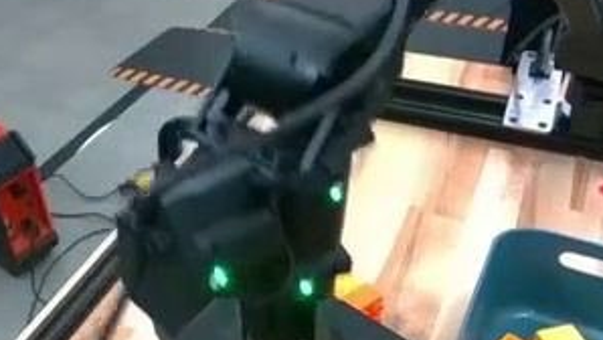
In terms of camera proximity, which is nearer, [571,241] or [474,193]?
[571,241]

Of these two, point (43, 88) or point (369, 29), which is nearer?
point (369, 29)

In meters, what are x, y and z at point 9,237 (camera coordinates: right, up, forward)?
(-0.776, -0.178, 1.650)

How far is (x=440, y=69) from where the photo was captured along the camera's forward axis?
90.4 centimetres

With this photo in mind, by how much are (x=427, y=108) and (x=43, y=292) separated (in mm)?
1295

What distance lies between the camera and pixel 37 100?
254.5 centimetres

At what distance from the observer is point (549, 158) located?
0.75 metres

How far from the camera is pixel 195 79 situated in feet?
8.72

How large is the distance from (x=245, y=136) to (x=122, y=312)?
29.9cm

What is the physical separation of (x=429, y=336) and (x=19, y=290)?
1468 millimetres

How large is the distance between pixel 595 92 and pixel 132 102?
205.4 centimetres

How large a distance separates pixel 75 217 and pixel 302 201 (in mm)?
1796

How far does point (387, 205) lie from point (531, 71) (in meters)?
0.31

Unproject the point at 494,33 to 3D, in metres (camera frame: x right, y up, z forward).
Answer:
(0.782, 0.558, 2.863)

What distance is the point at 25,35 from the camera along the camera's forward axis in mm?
3021

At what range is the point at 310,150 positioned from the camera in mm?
300

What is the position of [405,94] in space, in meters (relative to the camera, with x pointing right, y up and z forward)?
(0.124, 0.092, 0.835)

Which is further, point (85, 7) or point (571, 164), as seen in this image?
point (85, 7)

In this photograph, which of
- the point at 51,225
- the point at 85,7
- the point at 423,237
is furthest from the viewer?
the point at 85,7

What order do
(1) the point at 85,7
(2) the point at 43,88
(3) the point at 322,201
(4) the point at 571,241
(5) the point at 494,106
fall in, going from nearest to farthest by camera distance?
(3) the point at 322,201 < (4) the point at 571,241 < (5) the point at 494,106 < (2) the point at 43,88 < (1) the point at 85,7

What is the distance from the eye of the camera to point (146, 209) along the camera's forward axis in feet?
0.95

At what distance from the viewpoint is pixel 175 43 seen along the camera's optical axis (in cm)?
293.8

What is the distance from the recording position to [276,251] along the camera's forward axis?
0.31m
